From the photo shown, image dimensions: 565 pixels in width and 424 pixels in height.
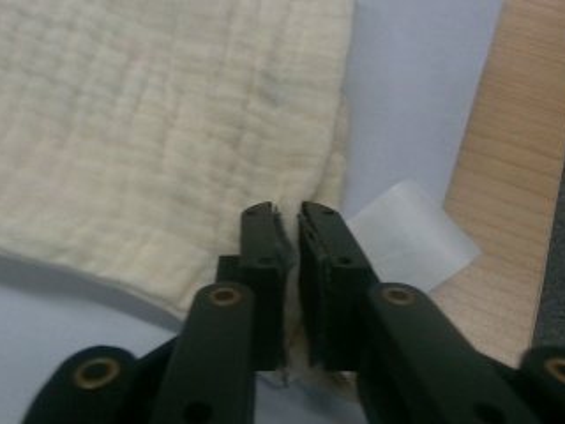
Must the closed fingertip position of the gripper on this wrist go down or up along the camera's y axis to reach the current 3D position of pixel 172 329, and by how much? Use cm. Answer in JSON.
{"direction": "down", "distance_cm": 2.5}

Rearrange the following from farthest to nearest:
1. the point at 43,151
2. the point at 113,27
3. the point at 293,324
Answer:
the point at 113,27
the point at 43,151
the point at 293,324

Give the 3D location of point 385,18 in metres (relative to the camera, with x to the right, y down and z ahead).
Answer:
(0.043, -0.081, 0.163)

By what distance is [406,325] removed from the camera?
0.204 feet

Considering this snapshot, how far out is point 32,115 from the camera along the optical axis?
126 mm

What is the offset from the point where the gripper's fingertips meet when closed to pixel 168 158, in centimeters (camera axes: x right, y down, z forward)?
(-3.5, -2.3, 0.1)

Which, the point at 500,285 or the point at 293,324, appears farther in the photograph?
the point at 500,285

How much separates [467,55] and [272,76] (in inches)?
3.17

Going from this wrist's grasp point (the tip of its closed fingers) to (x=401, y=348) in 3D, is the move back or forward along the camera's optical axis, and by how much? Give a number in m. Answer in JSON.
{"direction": "back", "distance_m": 0.056}

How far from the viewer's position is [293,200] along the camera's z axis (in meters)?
0.104

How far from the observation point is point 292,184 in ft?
0.351

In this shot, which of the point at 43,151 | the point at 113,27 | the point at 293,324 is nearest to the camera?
the point at 293,324

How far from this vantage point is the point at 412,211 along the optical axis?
0.132m

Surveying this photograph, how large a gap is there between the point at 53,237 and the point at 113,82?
0.067 meters

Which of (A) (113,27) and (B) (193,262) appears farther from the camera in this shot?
(A) (113,27)

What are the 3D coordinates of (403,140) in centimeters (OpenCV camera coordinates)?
(4.3, -2.6, 14.1)

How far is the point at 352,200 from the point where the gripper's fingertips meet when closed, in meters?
0.028

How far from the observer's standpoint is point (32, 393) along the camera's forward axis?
0.113 m

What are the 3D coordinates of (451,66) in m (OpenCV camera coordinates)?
(0.064, -0.056, 0.152)

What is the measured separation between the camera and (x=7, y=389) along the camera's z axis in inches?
4.46

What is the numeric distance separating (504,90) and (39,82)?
18.4 centimetres

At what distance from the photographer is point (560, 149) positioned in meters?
0.158

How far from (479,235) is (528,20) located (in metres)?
0.115

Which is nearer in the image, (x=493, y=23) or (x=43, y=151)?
(x=43, y=151)

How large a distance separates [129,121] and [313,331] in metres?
0.094

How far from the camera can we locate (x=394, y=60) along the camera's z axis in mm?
153
